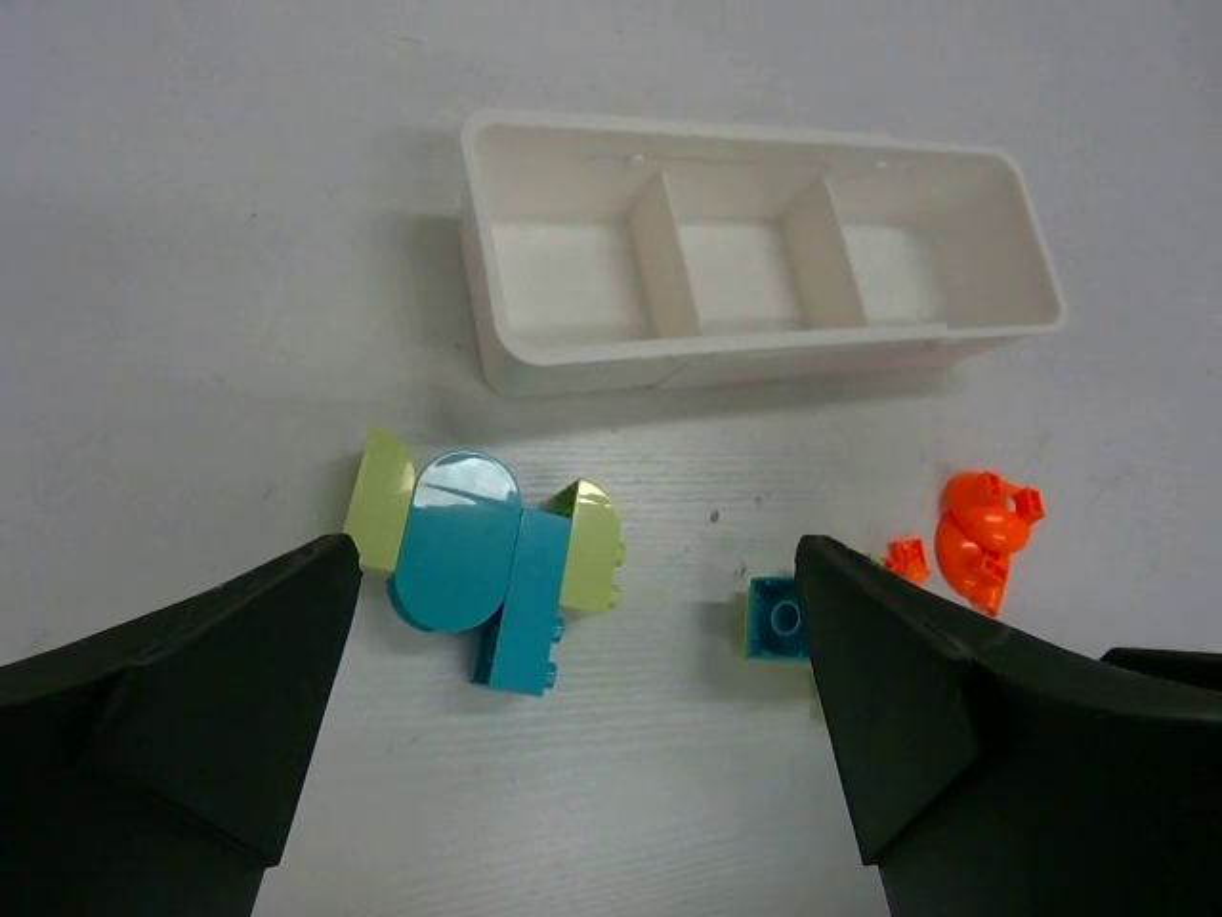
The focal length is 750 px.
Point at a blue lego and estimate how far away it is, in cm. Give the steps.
Location: (774, 619)
Opposite edges: (777, 577), (777, 660)
Span in the image = 660 − 577 = 83 px
Actual span ≈ 3.1 cm
Distance = focal length × actual span ÷ span in the image = 750 × 3.1 ÷ 83 = 28.0 cm
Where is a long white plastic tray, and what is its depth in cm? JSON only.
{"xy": [646, 253], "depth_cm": 32.9}
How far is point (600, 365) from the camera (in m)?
0.265
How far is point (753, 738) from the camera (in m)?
0.311
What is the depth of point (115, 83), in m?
0.280
